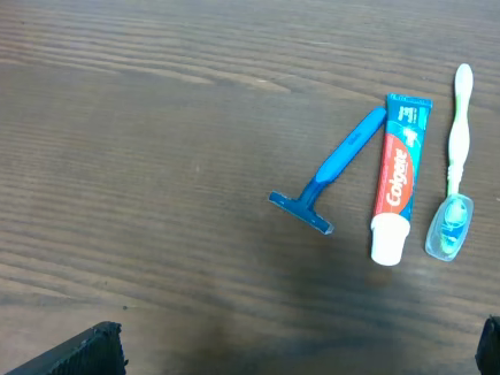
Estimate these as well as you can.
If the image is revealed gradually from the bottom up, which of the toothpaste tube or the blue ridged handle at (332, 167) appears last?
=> the toothpaste tube
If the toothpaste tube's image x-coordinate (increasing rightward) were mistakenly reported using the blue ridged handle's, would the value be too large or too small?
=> too small
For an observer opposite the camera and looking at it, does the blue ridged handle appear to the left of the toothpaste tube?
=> no
